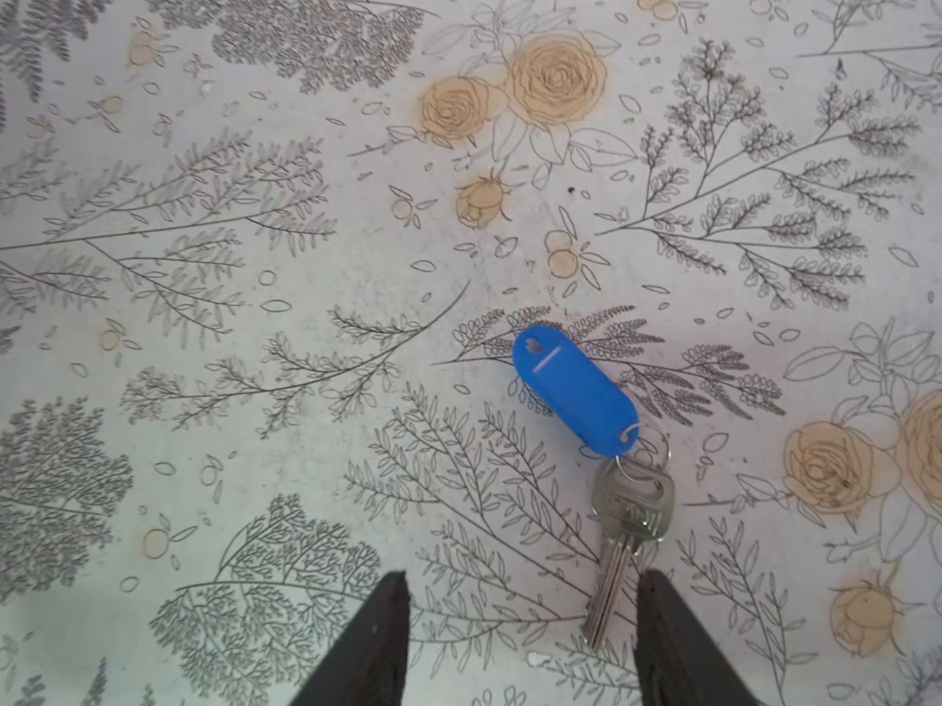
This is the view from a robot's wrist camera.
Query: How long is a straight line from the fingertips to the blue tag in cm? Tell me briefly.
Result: 6.8 cm in a straight line.
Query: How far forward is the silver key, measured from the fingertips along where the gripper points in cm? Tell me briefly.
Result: Approx. 5.2 cm.
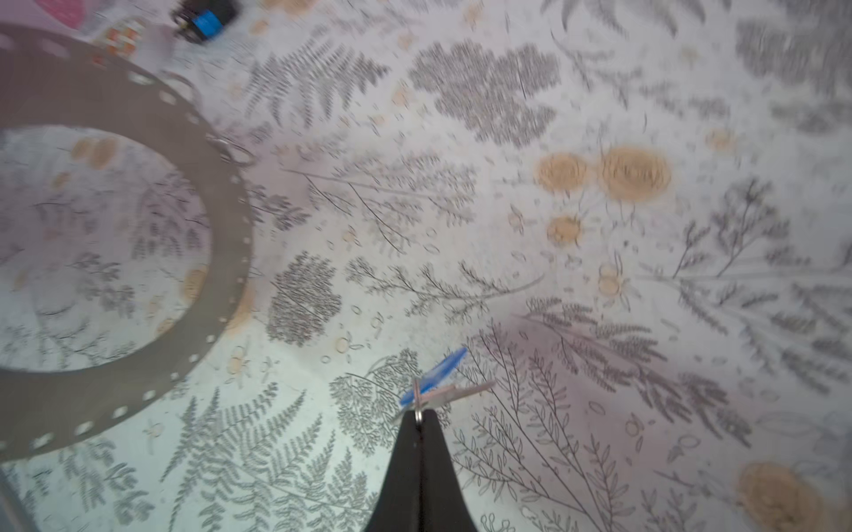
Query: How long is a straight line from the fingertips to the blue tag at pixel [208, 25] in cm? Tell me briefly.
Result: 43.9 cm in a straight line.
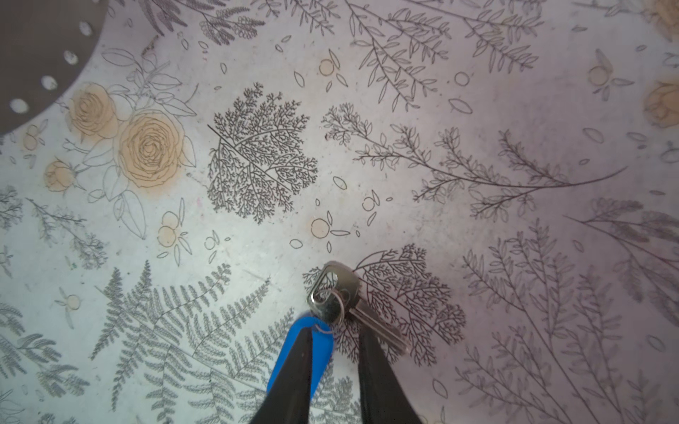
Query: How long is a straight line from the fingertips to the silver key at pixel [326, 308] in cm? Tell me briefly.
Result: 2.0 cm in a straight line.
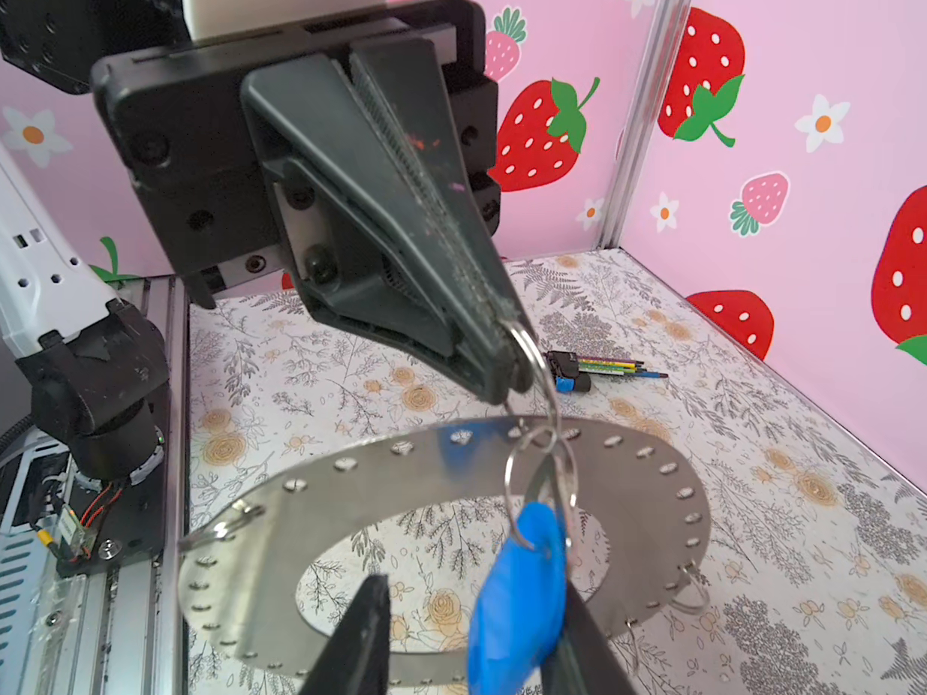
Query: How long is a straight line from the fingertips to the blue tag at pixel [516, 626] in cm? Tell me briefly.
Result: 1.6 cm in a straight line.
